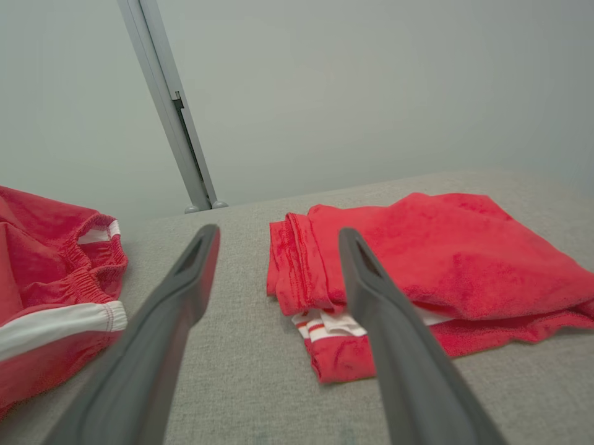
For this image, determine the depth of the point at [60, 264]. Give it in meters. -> ~0.276 meters.
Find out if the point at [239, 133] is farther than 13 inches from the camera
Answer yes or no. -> Yes.
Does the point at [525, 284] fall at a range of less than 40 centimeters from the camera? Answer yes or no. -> Yes.
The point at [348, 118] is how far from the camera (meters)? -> ~0.645 meters.
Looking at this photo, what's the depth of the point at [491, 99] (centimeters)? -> ~63.6 centimeters.
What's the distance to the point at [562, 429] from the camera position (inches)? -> ~6.1 inches.
